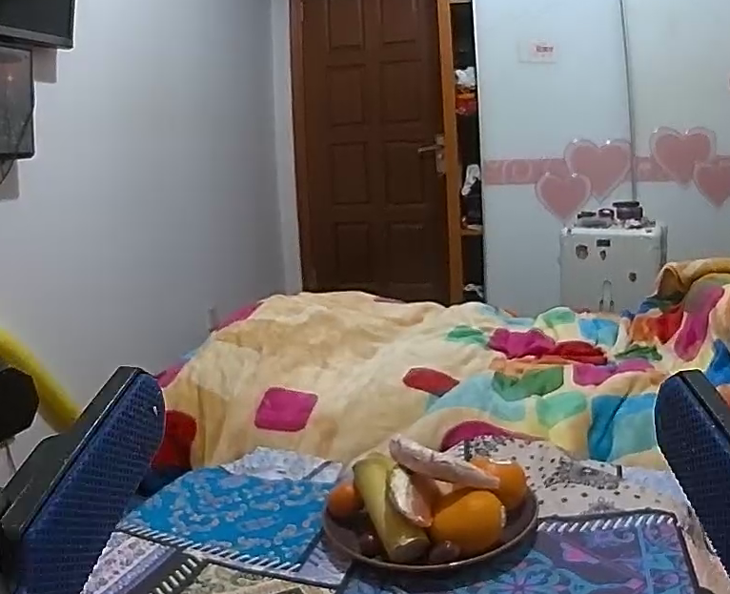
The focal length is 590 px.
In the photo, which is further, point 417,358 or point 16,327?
point 16,327

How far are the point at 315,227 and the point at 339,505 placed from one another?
105.00 inches

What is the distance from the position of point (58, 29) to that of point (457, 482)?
1.55 metres

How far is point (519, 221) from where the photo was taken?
2252mm

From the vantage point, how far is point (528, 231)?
7.373 feet

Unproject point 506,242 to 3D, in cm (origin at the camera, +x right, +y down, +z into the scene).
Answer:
(55.8, -21.0, 228.2)

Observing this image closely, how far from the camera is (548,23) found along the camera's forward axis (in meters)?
2.05

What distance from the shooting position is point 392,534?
44.3 cm

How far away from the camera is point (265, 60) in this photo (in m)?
2.86

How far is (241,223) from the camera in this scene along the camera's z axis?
8.844 ft

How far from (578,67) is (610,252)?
0.78 metres

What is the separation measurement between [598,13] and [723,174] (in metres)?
0.81

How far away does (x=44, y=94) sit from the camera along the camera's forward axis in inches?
56.26

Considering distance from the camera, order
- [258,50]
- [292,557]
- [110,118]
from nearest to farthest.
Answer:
[292,557] → [110,118] → [258,50]

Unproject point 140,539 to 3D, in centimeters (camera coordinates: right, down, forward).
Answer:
(-21.3, 23.5, 50.0)

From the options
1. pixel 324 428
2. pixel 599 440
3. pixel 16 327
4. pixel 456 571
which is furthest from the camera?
pixel 16 327

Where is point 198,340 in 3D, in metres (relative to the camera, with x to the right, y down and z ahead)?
(-0.676, 0.189, 2.341)

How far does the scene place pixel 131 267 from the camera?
189.9cm

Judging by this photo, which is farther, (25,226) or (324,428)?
(25,226)

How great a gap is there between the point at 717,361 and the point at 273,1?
289.4 centimetres

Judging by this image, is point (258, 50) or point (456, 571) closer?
point (456, 571)

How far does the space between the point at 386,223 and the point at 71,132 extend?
173.5 centimetres

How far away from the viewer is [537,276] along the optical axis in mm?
2265
